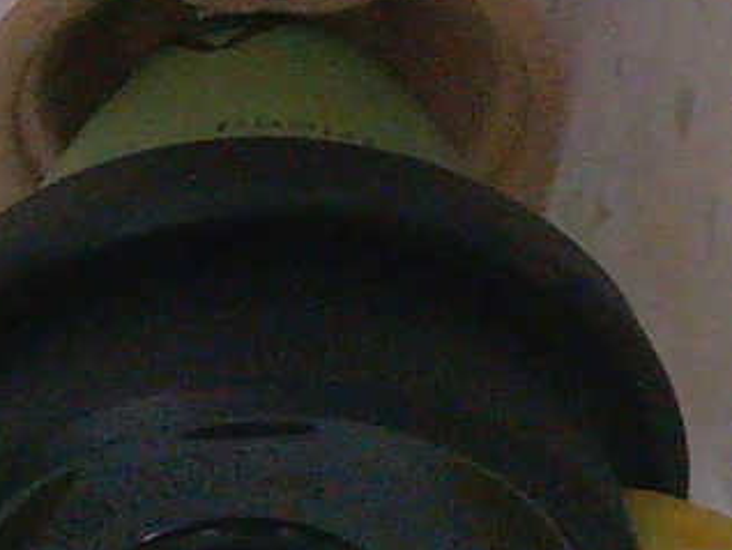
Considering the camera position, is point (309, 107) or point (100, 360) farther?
point (309, 107)

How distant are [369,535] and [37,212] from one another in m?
0.039

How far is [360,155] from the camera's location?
3.21 inches

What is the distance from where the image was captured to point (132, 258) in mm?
76

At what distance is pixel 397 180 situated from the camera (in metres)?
0.080

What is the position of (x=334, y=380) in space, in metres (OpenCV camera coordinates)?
(-0.002, 0.008, 0.068)

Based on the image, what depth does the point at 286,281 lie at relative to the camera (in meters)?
0.075

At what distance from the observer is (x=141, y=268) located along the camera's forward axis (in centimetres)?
7.7

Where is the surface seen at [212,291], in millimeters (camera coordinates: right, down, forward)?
(-13, 1, 74)

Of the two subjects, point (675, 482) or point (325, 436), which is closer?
point (325, 436)

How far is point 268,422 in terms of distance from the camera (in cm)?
6.7

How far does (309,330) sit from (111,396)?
0.053 ft

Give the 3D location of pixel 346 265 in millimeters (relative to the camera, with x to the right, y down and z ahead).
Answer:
(-2, -1, 78)

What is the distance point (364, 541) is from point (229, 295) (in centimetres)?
2.3

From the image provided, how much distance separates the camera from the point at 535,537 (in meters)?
0.077

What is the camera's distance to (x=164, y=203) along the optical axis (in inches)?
2.94

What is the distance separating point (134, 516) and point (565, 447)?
1.37 inches

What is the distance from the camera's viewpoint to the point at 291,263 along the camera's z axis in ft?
0.253

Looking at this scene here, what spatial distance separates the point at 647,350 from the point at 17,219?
0.060 m

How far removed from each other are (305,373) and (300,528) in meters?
0.015
